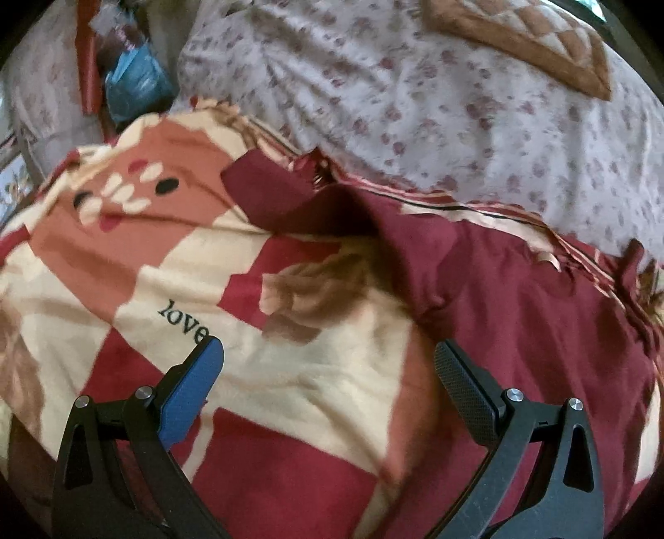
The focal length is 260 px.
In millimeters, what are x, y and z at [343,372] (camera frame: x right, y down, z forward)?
(10, 71, 170)

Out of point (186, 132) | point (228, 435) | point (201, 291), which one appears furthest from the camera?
point (186, 132)

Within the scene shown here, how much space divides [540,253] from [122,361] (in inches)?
20.76

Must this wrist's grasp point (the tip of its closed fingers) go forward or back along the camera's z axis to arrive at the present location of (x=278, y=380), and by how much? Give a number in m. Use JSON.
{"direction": "forward", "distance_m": 0.038}

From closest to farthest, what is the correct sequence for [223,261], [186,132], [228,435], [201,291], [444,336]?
[228,435]
[444,336]
[201,291]
[223,261]
[186,132]

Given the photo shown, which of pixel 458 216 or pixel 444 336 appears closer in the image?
pixel 444 336

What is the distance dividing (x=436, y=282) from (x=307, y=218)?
6.08 inches

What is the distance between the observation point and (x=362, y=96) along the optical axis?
1.134 feet

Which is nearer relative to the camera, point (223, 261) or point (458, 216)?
point (223, 261)

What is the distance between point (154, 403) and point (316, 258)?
0.229 meters

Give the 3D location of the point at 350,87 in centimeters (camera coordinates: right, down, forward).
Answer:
(3.7, -31.0, 34.8)

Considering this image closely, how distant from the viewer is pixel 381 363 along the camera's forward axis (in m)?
0.183

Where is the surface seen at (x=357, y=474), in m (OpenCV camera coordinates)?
(0.018, 0.129, 0.125)

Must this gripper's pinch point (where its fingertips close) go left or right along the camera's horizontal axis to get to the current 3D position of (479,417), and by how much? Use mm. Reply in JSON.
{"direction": "right", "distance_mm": 51}

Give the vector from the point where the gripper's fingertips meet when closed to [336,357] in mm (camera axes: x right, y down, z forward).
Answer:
(6, 28, 49)

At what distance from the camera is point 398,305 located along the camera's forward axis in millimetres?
221

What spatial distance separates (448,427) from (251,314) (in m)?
0.188

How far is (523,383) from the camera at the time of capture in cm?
14.9

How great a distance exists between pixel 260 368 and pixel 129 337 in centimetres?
12.5

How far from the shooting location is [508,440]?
0.148ft

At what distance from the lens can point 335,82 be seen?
1.151 feet

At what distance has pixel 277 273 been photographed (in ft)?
0.862

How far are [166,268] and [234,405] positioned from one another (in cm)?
14.4

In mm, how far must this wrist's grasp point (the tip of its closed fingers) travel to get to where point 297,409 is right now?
63

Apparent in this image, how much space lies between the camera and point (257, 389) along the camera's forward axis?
0.537 ft

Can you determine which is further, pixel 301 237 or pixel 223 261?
pixel 301 237

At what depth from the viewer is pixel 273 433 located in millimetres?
139
